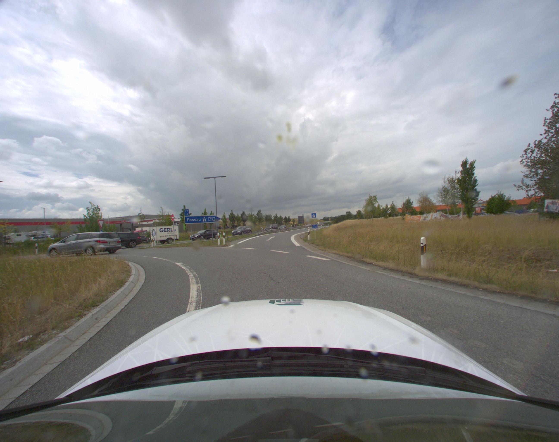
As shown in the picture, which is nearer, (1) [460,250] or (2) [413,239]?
(1) [460,250]

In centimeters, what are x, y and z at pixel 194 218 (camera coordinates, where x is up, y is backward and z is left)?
(14, -2053, 873)

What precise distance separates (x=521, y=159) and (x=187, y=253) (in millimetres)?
24361

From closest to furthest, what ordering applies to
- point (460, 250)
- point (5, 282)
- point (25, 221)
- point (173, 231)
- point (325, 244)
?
1. point (5, 282)
2. point (460, 250)
3. point (325, 244)
4. point (173, 231)
5. point (25, 221)

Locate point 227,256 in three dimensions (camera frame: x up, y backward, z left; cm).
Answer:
(-179, -1039, 278)

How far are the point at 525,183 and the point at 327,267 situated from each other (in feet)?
63.6

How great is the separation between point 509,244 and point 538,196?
1331cm

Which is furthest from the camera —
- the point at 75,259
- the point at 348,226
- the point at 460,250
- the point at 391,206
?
the point at 391,206

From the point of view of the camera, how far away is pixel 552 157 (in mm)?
13562

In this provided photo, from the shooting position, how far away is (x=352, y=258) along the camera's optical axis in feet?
27.6

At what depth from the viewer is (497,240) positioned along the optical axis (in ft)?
24.9

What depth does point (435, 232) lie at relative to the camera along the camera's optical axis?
10134 mm

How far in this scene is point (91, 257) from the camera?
29.4 ft

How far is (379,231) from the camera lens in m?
16.3

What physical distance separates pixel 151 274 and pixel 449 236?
503 inches

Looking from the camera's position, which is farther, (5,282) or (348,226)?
(348,226)

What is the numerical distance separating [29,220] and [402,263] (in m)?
101

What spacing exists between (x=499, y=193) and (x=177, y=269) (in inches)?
1947

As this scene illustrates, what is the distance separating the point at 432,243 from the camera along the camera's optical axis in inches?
382

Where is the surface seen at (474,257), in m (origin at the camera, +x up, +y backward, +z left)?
(-1.25, -7.01, -6.40)

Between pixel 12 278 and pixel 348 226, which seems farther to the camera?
pixel 348 226

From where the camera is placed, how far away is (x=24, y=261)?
27.0 ft

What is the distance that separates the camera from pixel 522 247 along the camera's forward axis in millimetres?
6918
